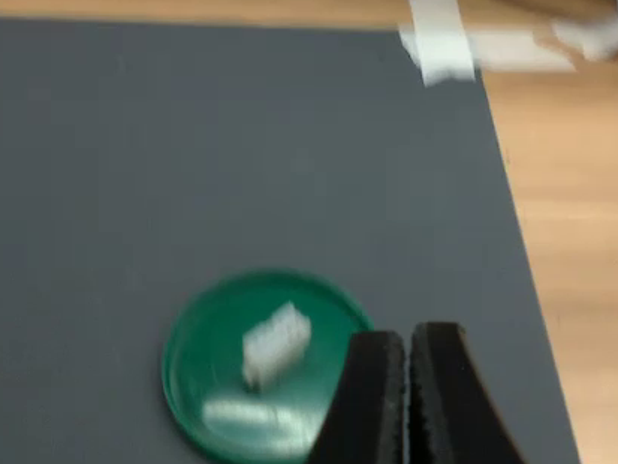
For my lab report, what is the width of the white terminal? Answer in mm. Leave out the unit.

33

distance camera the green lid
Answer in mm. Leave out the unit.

340

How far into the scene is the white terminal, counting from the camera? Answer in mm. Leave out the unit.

349

